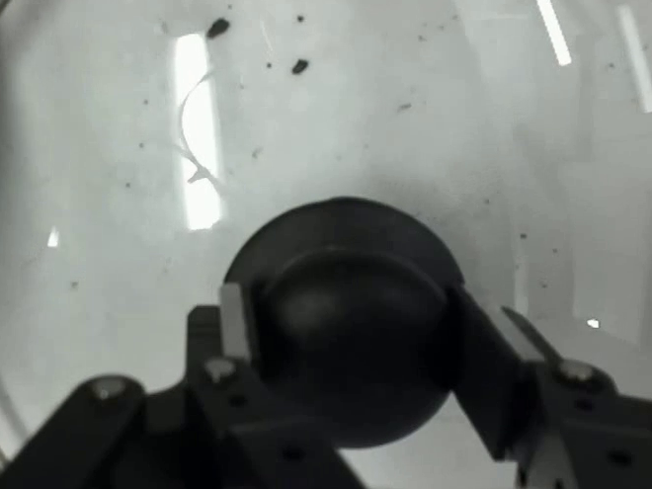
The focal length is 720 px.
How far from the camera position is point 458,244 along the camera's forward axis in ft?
0.713

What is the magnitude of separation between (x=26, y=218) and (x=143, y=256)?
0.039 m

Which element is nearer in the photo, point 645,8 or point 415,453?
point 645,8

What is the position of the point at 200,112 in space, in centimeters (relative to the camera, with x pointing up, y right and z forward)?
(3.9, -3.7, 20.9)

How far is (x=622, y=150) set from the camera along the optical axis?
0.691ft

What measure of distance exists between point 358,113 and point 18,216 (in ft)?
0.357

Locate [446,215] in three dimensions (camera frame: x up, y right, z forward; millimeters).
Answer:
(8, 34, 215)

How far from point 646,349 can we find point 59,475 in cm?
18.1

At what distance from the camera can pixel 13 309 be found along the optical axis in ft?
0.734

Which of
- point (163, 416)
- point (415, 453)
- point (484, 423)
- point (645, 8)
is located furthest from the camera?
point (415, 453)

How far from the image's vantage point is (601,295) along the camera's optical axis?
0.220 metres

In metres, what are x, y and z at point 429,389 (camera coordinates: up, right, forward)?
(-0.032, 0.022, 0.164)

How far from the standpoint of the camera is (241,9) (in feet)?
0.663

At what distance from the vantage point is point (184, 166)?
8.38 inches

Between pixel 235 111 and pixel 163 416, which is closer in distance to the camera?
pixel 163 416

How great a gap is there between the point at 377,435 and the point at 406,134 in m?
0.087

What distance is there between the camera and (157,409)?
11.8cm

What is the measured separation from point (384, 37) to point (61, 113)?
3.79 inches

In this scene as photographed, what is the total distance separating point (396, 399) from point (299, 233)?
43 mm

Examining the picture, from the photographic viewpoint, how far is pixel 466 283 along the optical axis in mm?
220

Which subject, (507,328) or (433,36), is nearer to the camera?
(507,328)

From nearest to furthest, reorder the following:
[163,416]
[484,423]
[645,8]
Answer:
[163,416] → [484,423] → [645,8]

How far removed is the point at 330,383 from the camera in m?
0.159
